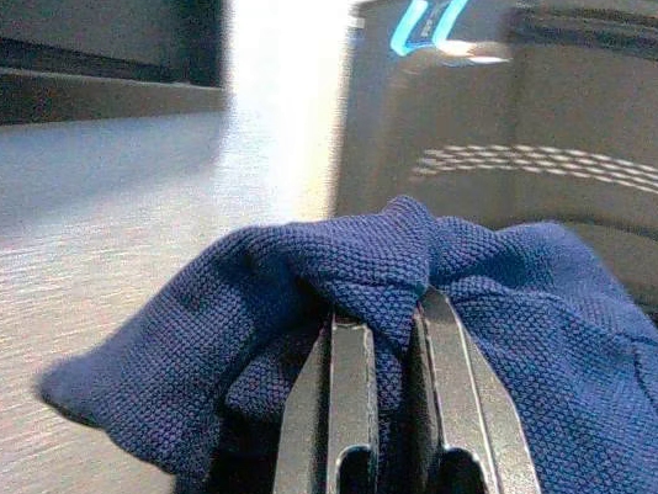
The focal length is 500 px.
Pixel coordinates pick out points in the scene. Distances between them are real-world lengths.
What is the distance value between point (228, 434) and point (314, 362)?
0.088 feet

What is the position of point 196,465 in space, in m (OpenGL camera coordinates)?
(-0.023, -0.038, -0.089)

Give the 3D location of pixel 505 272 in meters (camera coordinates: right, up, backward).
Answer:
(0.042, -0.006, -0.120)

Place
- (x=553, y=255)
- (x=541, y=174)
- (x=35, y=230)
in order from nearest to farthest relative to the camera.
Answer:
(x=553, y=255), (x=35, y=230), (x=541, y=174)

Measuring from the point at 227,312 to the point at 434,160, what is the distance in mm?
384

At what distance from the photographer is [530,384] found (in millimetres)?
92

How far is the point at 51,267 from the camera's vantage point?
33.9 cm

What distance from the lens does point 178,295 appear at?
9.8 centimetres

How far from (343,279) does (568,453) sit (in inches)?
1.95

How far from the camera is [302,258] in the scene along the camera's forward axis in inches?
3.55

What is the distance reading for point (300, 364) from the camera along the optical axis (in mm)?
93

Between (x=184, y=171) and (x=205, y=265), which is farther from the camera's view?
(x=184, y=171)

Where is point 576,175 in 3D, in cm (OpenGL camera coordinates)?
(22.3, 6.5, -45.4)

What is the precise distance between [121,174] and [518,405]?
38.6 centimetres

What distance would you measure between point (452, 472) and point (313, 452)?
19 mm

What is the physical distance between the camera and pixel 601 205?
1.514 ft

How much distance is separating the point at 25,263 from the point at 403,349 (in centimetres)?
30.6

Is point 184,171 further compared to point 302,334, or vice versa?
point 184,171

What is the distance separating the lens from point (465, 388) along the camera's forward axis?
75 mm

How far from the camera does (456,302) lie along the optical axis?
0.347ft

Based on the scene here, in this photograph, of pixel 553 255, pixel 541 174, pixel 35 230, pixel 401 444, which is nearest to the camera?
pixel 401 444

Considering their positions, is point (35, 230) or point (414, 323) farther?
point (35, 230)

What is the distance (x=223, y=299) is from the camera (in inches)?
3.73
